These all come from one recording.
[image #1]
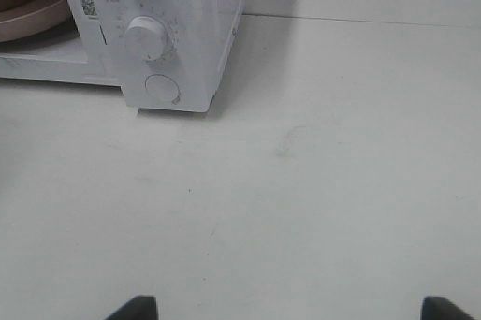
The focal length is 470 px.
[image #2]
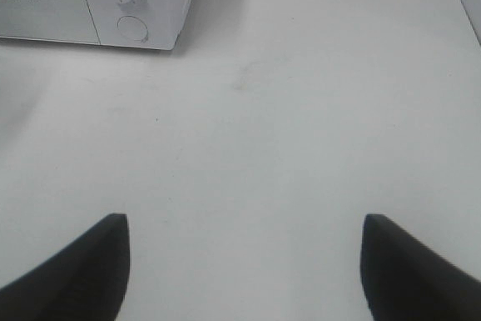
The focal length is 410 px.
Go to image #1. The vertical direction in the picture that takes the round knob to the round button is down.
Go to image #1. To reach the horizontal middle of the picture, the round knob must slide right.
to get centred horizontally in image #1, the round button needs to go right.
